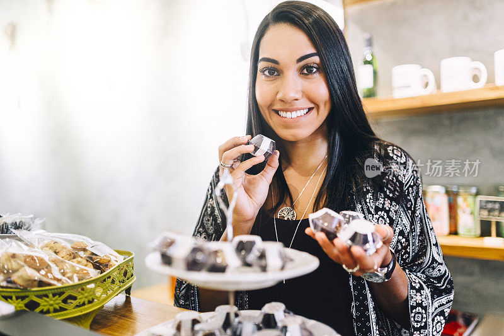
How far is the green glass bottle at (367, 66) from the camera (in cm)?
193.4
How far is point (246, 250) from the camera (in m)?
0.487
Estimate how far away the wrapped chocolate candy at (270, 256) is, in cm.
47.5
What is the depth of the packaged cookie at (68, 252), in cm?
87.7
